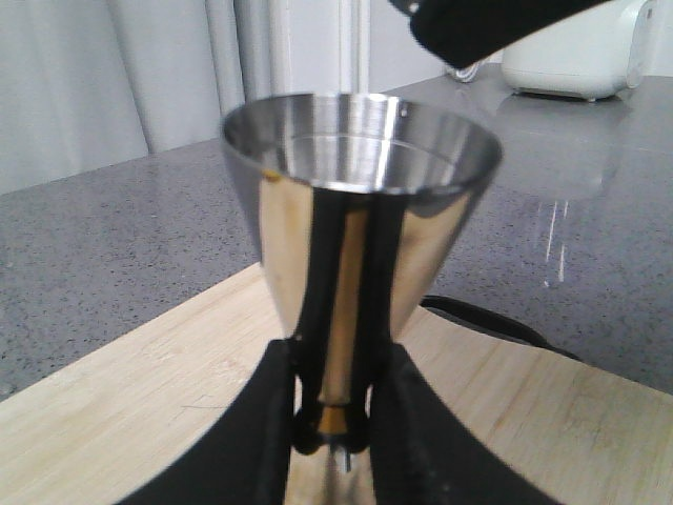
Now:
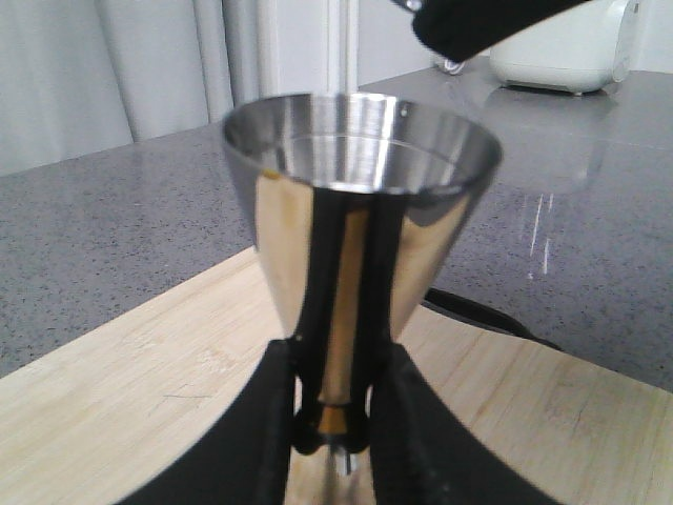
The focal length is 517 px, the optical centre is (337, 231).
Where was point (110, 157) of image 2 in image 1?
[127, 169]
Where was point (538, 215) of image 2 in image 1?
[553, 223]
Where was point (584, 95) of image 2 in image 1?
[597, 101]
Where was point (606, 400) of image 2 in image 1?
[626, 411]
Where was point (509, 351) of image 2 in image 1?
[527, 362]
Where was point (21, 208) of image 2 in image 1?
[41, 221]
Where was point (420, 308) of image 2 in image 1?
[434, 317]
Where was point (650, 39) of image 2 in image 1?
[664, 44]
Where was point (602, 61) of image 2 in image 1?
[615, 67]
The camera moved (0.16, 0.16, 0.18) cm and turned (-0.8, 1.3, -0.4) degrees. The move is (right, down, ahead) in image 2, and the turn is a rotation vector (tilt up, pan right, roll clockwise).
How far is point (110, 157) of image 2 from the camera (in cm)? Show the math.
Same point in image 1: (127, 169)
Lens distortion: small
With the camera's turn undone = (127, 169) rotated by (0.8, -1.3, 0.4) degrees = (113, 160)
Shift in x = 113 − 110 = 3 px, too small to triangulate
Estimated depth ≈ 55.5 cm
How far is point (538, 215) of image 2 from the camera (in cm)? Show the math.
Same point in image 1: (553, 223)
Lens distortion: small
With the camera's turn undone = (553, 223) rotated by (0.8, -1.3, 0.4) degrees = (539, 217)
Shift in y = 217 − 215 = 2 px, too small to triangulate
Estimated depth ≈ 43.0 cm
